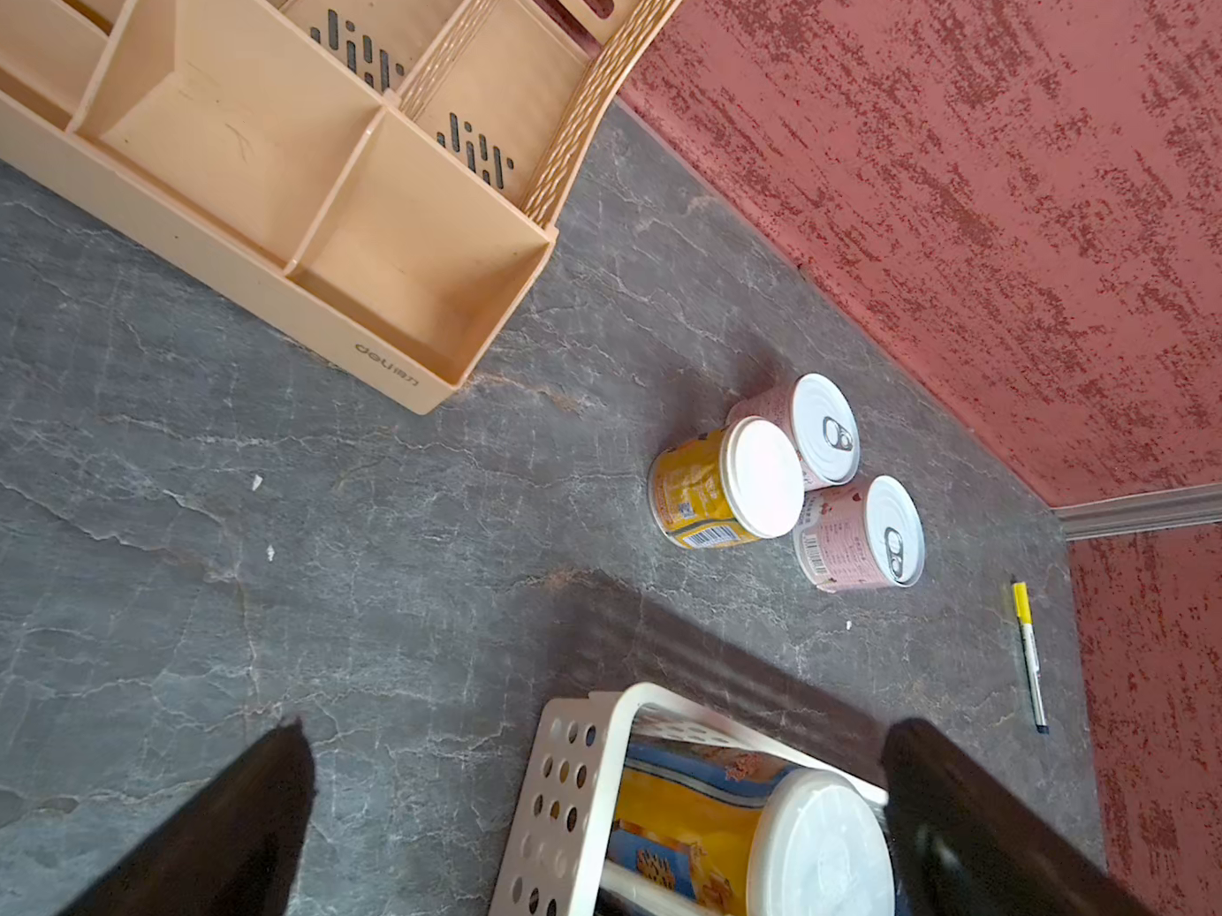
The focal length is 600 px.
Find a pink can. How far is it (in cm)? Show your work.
Position in the image: (860, 541)
Edge pixels: (796, 553), (921, 525)
Size in the image = √((921 − 796)² + (553 − 525)²) = 128 px
Real size ≈ 9.6 cm
Distance = focal length × real size / size in the image = 600 × 9.6 / 128 = 45.0 cm
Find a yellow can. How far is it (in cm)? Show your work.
Position in the image: (724, 482)
Edge pixels: (652, 513), (800, 464)
Size in the image = √((800 − 652)² + (513 − 464)²) = 156 px
Real size ≈ 9.4 cm
Distance = focal length × real size / size in the image = 600 × 9.4 / 156 = 36.2 cm
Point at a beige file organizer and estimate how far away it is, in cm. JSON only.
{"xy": [317, 107], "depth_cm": 24.1}
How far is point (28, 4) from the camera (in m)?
0.20
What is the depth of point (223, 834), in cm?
7.3
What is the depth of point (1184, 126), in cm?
42.2
